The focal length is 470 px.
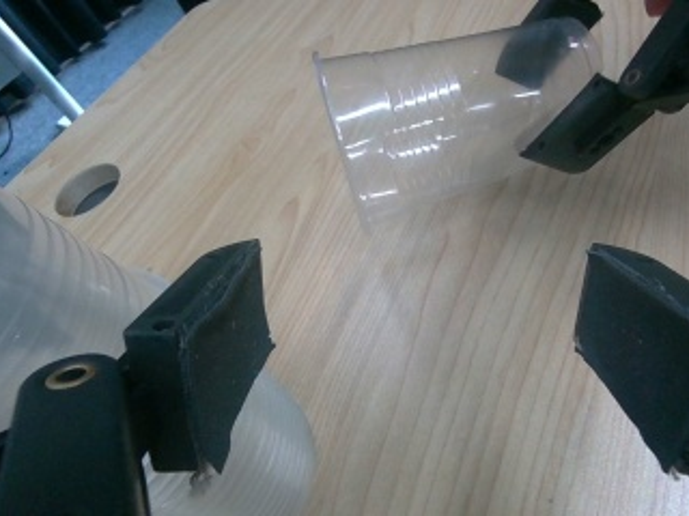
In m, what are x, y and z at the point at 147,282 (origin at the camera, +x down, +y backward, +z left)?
(0.006, -0.108, 0.044)

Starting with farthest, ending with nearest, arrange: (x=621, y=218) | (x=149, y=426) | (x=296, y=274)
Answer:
(x=296, y=274) → (x=621, y=218) → (x=149, y=426)

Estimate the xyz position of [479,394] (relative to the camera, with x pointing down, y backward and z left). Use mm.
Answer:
(54, -181, -53)

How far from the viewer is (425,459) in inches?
6.82

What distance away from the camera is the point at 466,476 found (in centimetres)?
16.5

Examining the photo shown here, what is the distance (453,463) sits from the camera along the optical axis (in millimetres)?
169

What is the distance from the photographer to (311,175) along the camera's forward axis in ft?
0.934

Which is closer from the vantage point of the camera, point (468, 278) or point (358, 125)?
point (358, 125)

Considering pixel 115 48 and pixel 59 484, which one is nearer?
pixel 59 484

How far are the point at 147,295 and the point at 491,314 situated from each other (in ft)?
0.455

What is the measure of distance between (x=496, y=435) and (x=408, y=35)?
291 millimetres

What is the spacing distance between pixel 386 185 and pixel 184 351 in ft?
0.394

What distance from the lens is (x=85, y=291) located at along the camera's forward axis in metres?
0.100

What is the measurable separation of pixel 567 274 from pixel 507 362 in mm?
49

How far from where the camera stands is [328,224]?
256 mm

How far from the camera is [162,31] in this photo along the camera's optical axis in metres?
1.940

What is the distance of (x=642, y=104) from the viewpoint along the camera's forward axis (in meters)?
0.138
